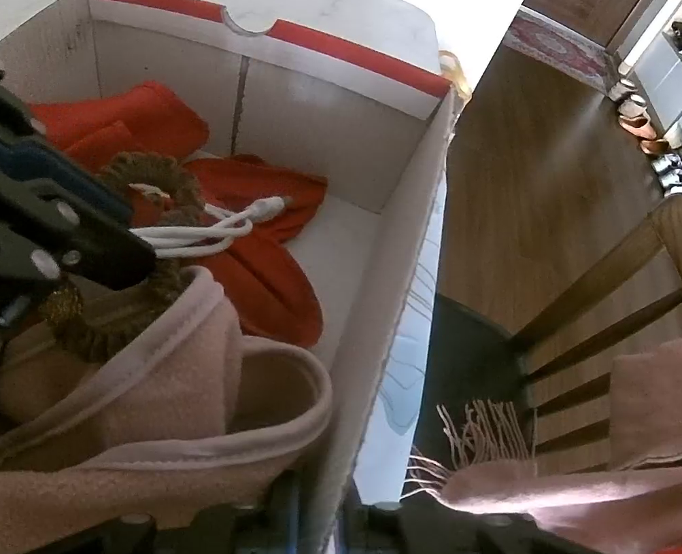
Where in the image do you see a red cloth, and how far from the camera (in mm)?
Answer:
(260, 253), 228 mm
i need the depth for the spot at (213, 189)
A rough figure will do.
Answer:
approximately 260 mm
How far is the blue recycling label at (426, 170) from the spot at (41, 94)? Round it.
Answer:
not in view
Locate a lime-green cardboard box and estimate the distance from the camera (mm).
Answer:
no lime-green cardboard box visible
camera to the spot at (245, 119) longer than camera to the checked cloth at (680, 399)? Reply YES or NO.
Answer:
can't see any checked cloth
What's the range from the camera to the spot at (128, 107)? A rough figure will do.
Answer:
approximately 234 mm
